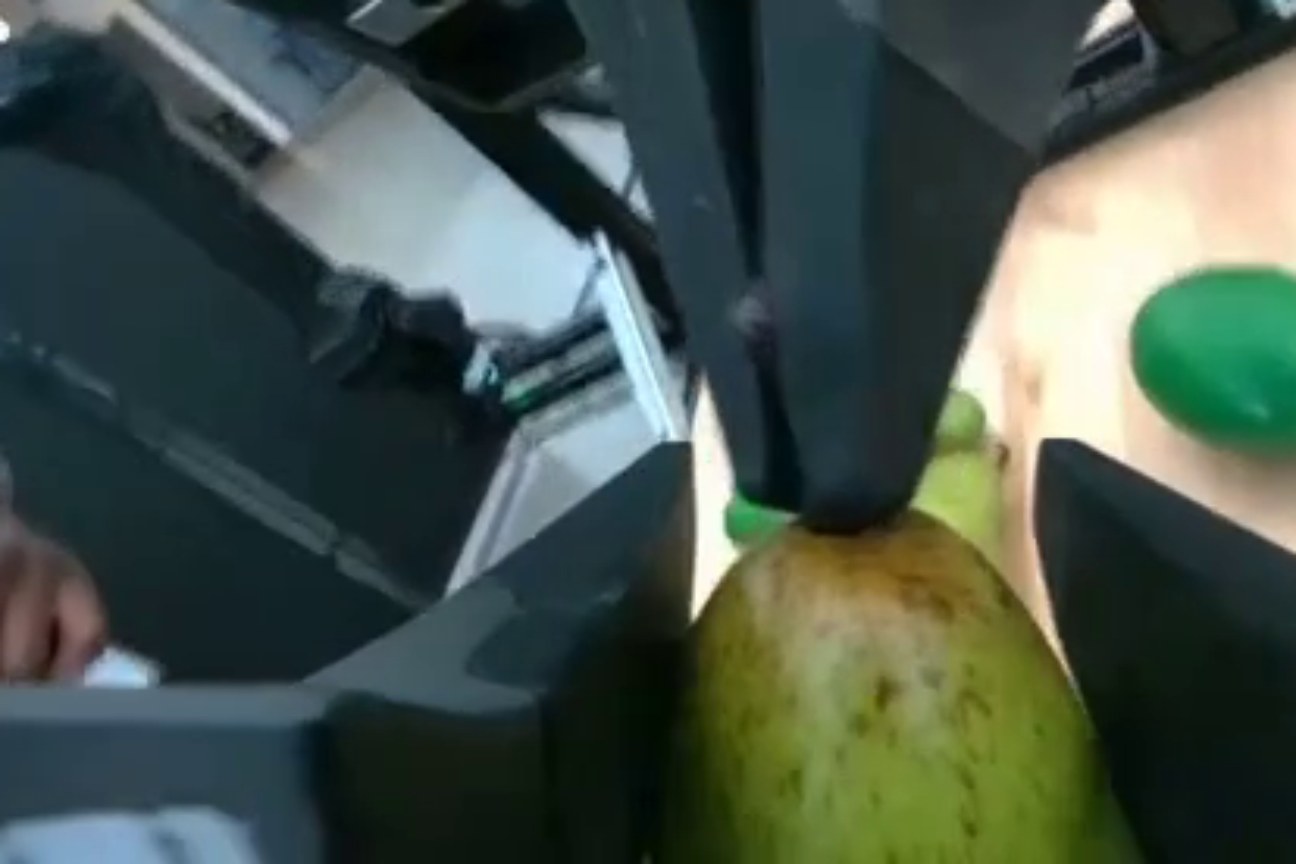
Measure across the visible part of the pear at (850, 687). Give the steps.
True span ≈ 3.0 cm
Edges: (684, 687), (1072, 687)
Span in pixels = 1072 − 684 = 388 px
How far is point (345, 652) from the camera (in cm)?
214.0
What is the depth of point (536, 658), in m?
0.062
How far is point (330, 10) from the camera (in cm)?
14.9
